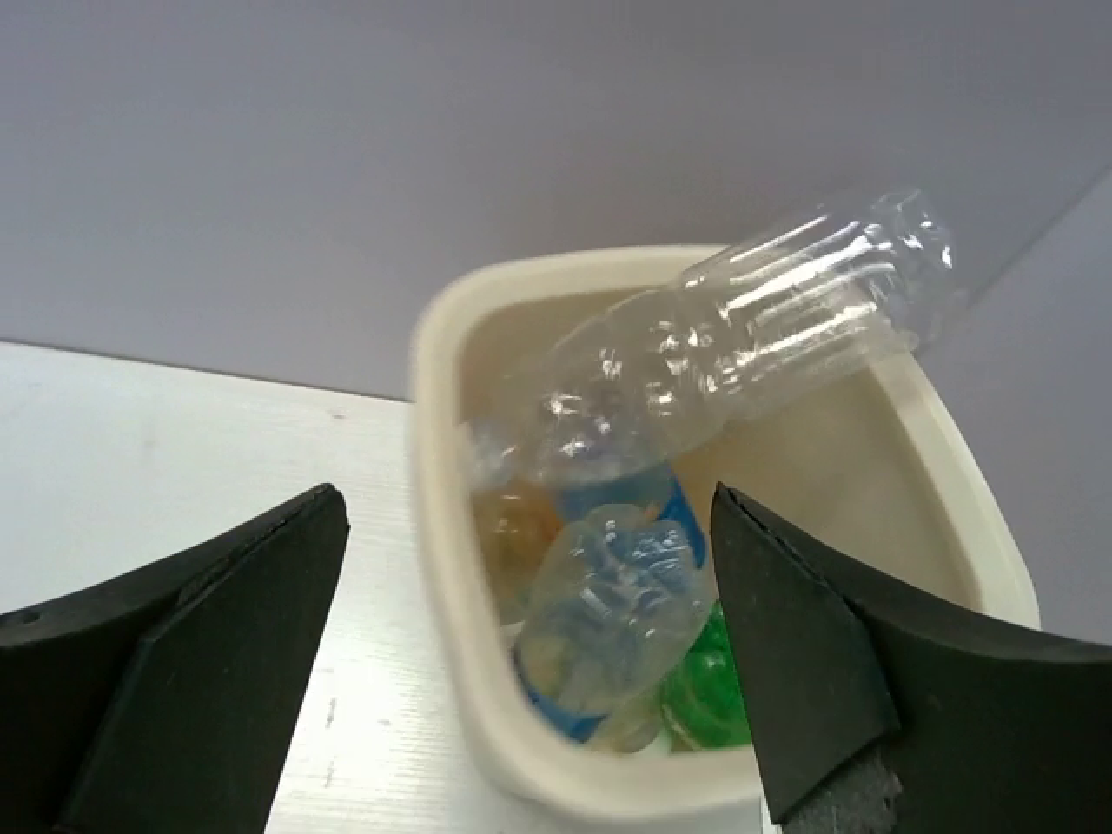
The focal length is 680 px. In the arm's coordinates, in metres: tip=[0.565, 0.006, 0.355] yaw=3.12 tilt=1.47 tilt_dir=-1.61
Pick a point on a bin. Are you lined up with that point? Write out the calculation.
Bin: pixel (862, 461)
Going straight down, the gripper lands at: (502, 607)
Error right in the image ≈ 0.156 m
Error up in the image ≈ 0.084 m
Image right, in the arm's axes = (cos(yaw), sin(yaw)) = (cos(3.12), sin(3.12)) = (-1.000, 0.022)
Image up, in the arm's axes = (-sin(yaw), cos(yaw)) = (-0.022, -1.000)
Move = error right × image right + error up × image up = 0.156 × (-1.000, 0.022) + 0.084 × (-0.022, -1.000) = (-0.158, -0.081) m
Target = tip + move = (0.565, 0.006) + (-0.158, -0.081) = (0.407, -0.075) m
Length of the move = √((-0.158)² + (-0.081)²) = 0.178 m
Lined up (within 0.02 m)? 0.178 ≥ 0.02, so no
